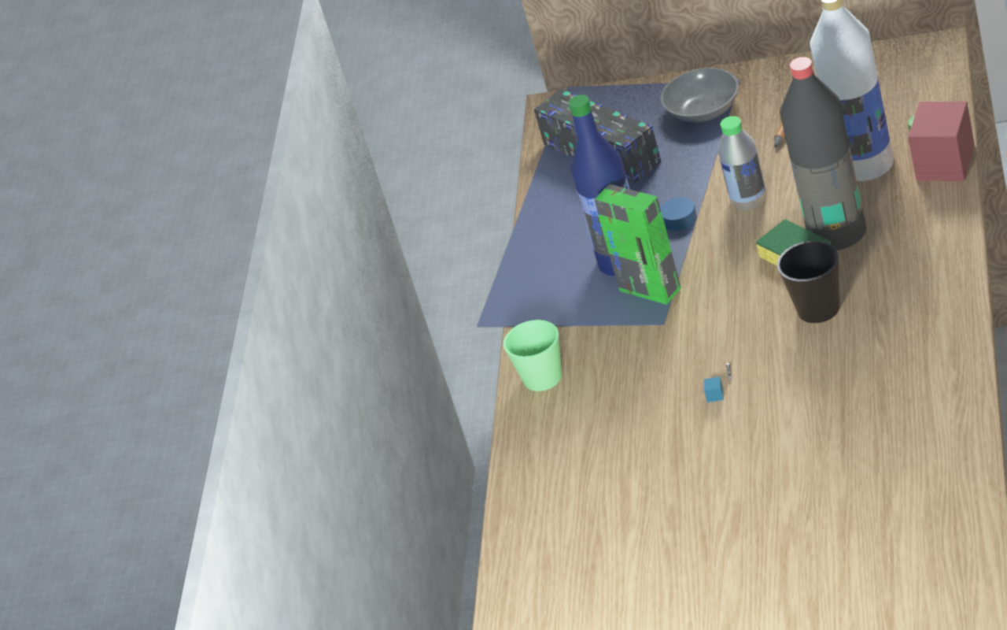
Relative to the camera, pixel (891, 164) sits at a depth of 4.54 m.
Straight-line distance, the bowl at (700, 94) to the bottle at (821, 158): 0.51 m.
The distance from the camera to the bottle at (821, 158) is 4.32 m.
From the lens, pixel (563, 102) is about 4.74 m away.
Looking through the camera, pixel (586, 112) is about 4.33 m away.
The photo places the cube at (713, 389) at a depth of 4.22 m.
